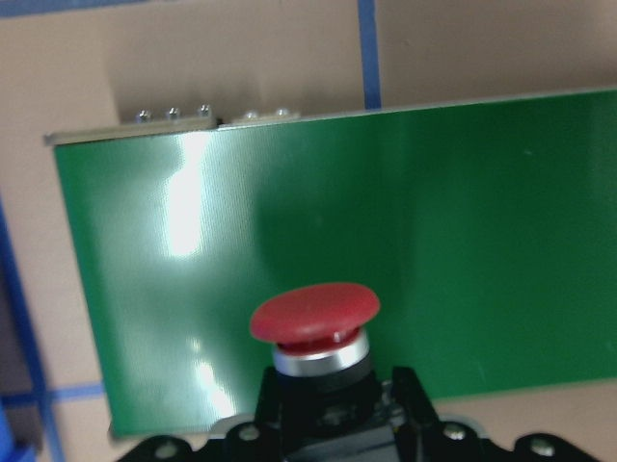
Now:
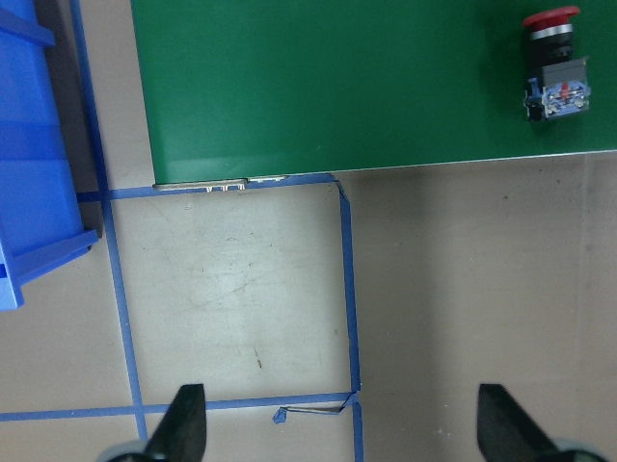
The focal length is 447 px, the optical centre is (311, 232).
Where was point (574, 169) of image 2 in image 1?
out of view
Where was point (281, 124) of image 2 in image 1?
hidden
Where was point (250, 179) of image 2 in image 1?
hidden
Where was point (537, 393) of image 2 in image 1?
out of view
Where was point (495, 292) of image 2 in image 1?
out of view
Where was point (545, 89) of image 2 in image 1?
out of view
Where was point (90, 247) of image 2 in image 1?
out of view
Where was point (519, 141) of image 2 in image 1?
out of view
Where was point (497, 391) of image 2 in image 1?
on the gripper
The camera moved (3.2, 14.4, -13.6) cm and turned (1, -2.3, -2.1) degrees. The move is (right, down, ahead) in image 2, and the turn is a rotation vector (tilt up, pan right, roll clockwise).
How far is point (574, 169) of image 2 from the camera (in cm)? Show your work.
Same point in image 1: out of view, so can't triangulate
Depth by eye ≈ 44.0 cm
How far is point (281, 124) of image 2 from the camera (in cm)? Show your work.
Same point in image 1: hidden, so can't triangulate
Depth by eye ≈ 36.1 cm
